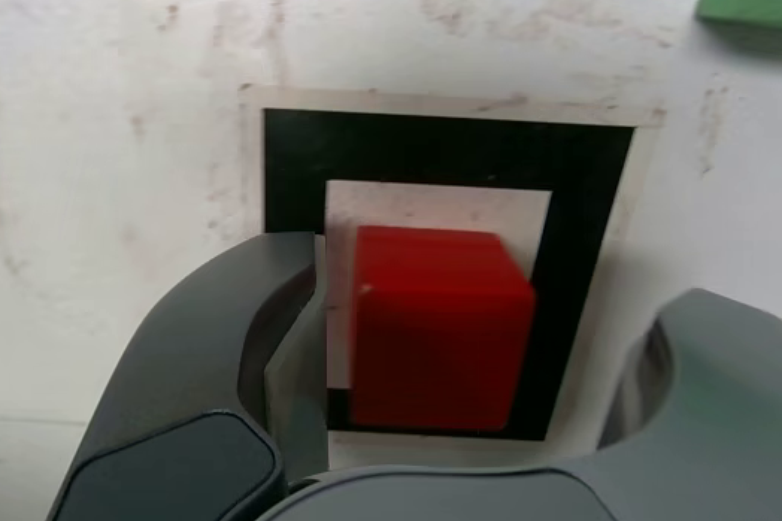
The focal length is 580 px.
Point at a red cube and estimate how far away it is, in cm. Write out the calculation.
Position in the image: (443, 303)
Opposite edges: (353, 325), (527, 334)
Apparent size = √((527 - 353)² + (334 - 325)²) = 174 px
Physical size ≈ 4.0 cm
Distance = focal length × physical size / apparent size = 580 × 4.0 / 174 = 13.3 cm
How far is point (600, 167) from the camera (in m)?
0.153
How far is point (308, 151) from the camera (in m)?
0.155
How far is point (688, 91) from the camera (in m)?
0.143
